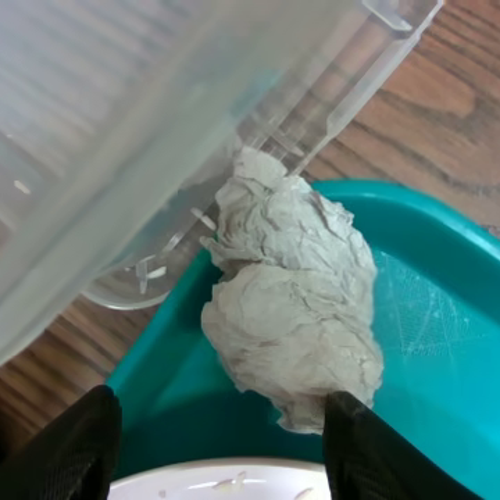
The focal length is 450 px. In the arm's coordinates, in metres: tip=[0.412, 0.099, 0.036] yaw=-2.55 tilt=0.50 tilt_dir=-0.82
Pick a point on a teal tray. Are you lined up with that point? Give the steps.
Teal tray: pixel (482, 324)
Where the gripper would land: (231, 370)
Offset right in the picture ≈ 0.071 m
Offset up in the picture ≈ 0.015 m
Picture right, in the arm's axes = (cos(yaw), sin(yaw)) = (cos(-2.55), sin(-2.55)) = (-0.830, -0.558)
Picture up, in the arm's axes = (-sin(yaw), cos(yaw)) = (0.558, -0.830)
Move = offset right · picture right + offset up · picture up = 0.071 · (-0.830, -0.558) + 0.015 · (0.558, -0.830) = (-0.051, -0.052) m
New position = tip + move = (0.412, 0.099) + (-0.051, -0.052) = (0.361, 0.047) m
Length of the move = √((-0.051)² + (-0.052)²) = 0.073 m
Lined up (within 0.02 m)? 0.073 ≥ 0.02, so no
